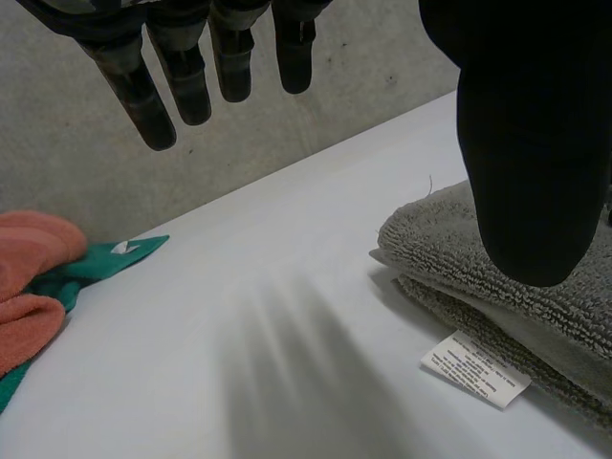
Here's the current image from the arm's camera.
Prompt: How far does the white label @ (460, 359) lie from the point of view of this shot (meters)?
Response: The camera is 0.203 meters from the white label @ (460, 359).

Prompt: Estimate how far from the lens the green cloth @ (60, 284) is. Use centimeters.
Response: It's about 50.1 centimeters away.

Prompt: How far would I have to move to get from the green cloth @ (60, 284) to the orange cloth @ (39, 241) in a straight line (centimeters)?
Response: Around 6.6 centimeters, point to point.

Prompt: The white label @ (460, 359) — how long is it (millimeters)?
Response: My estimate is 47 millimeters.

